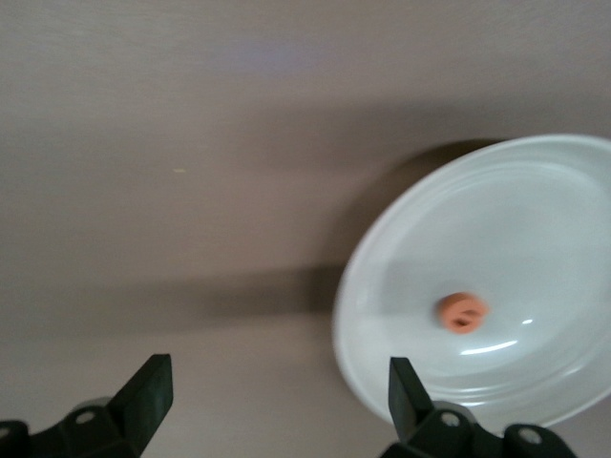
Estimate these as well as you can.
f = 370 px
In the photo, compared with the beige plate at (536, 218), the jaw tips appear lower.
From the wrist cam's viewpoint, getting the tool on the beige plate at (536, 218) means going up.
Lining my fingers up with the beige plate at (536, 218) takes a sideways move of 13.8 centimetres right.
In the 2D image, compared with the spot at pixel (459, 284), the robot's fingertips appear lower.
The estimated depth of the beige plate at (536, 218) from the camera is 20.4 centimetres.
